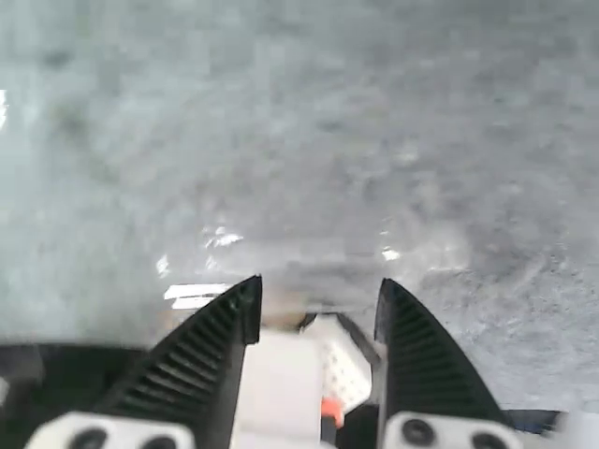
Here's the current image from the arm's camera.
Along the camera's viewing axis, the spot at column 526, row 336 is 8in out.
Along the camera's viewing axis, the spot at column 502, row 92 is 6in out.
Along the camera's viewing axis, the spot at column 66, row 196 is 7in out.
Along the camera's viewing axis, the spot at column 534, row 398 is 9in out.
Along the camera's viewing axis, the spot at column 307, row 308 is 8in out.
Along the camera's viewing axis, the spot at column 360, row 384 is 9in out.
